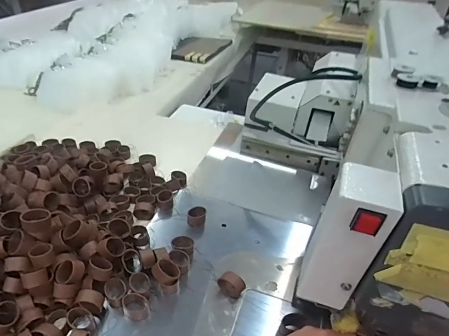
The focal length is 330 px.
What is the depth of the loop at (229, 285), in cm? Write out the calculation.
Endpoints: (218, 278), (240, 295)
True size: about 4.0 cm
Size in the image = sqrt((240 - 218)^2 + (295 - 278)^2) = 28 px
Depth = focal length * true size / size in the image = 330 * 4.0 / 28 = 47.1 cm
